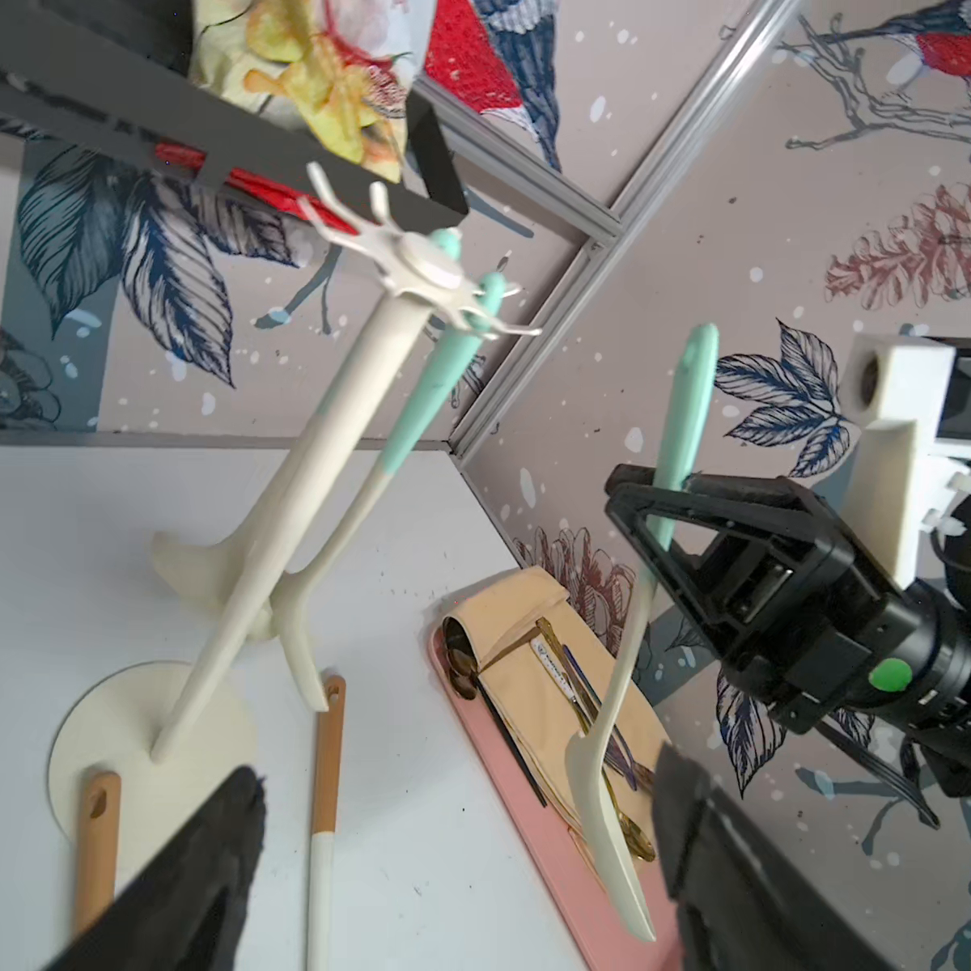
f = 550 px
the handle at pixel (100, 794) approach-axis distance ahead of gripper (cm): 16.9
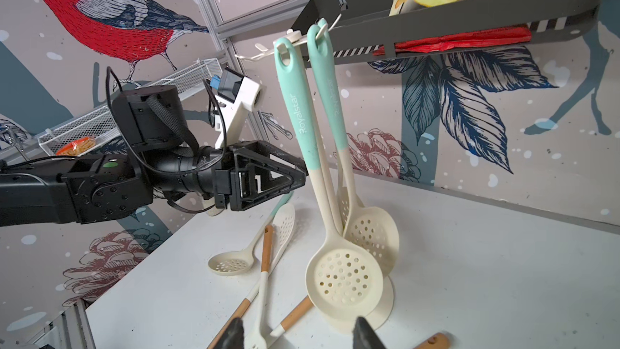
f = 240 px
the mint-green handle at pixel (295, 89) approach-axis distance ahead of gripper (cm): 15.3
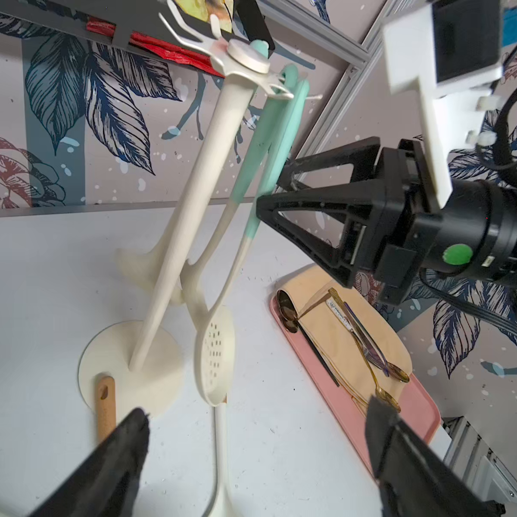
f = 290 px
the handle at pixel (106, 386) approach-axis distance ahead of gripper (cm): 19.9
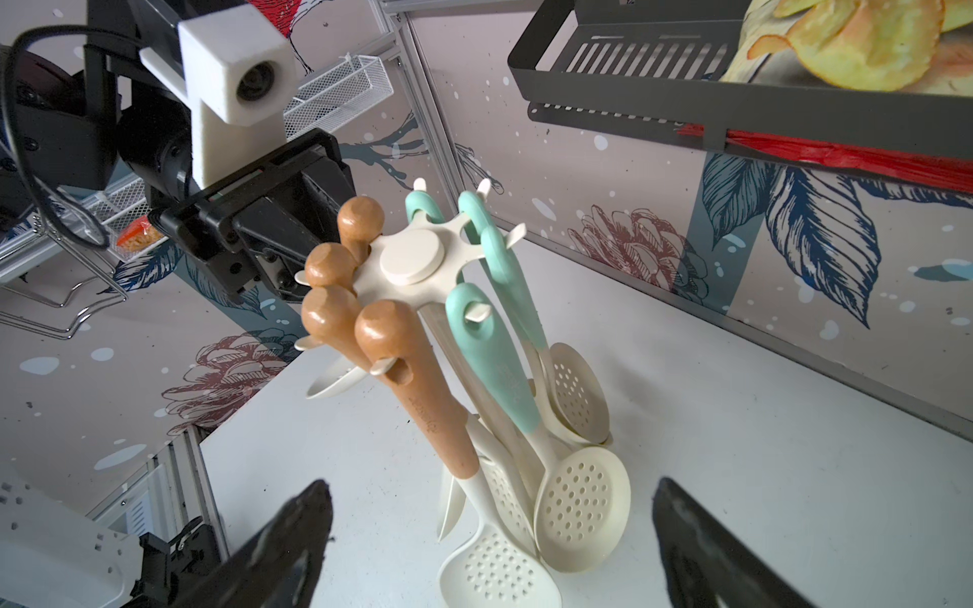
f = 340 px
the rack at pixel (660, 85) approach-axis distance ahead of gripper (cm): 22.3
